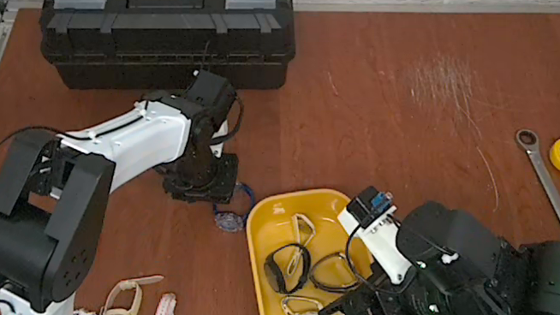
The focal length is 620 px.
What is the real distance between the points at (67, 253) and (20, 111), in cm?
63.8
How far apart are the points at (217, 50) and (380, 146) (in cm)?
31.6
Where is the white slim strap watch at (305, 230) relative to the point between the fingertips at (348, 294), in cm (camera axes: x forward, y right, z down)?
20.5, -3.4, -2.0
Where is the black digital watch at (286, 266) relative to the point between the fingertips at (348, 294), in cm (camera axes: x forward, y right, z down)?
18.1, -6.3, 2.5
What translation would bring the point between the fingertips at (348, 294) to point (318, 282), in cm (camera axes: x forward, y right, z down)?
17.6, -1.7, 4.7
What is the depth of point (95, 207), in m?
0.520
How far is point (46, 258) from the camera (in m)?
0.507
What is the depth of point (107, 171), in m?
0.523
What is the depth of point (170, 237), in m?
0.935
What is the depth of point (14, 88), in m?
1.110
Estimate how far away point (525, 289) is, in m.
0.519
